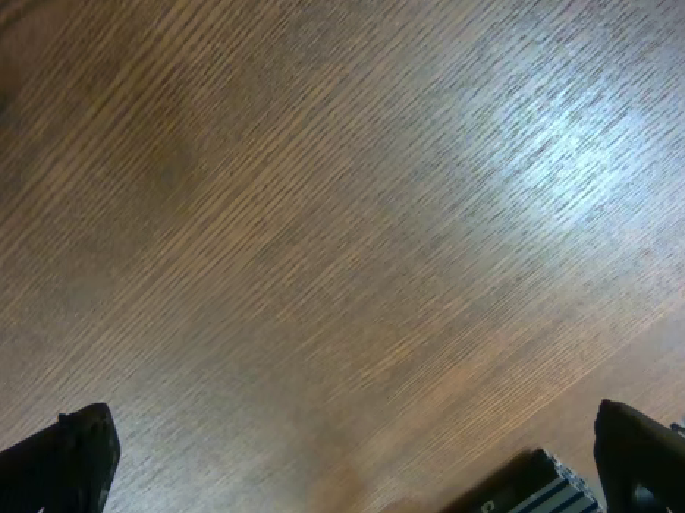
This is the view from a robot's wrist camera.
### What's the depth to the point at (99, 238)? Use cm. A rough figure will do.
18

### How far is the point at (367, 75) from me, looking through this camera? Use cm. A rough figure will do.
17

### How far away does the point at (298, 315) sit from the point where this was shot? Use cm. A rough figure will do.
22

### what depth is the point at (389, 412) at
Use cm. A rough figure will do.
26

